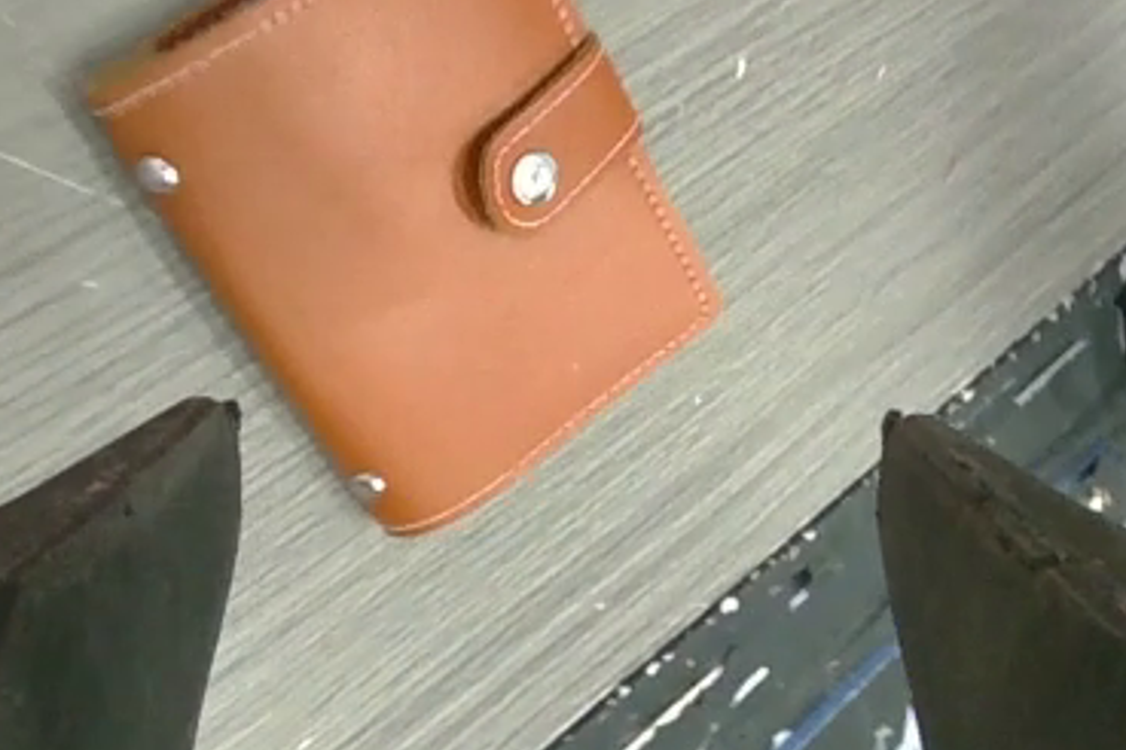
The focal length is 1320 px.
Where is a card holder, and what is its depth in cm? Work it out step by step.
Position in the image: (373, 120)
Opposite edges: (236, 322), (618, 75)
Span in the image = sqrt((618 - 236)**2 + (322 - 75)**2) = 455 px
Actual span ~ 8.2 cm
Distance from the camera = focal length * actual span / span in the image = 1320 * 8.2 / 455 = 23.8 cm
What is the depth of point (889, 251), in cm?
34.6
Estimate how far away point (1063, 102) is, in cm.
37.9
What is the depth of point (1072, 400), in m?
0.425
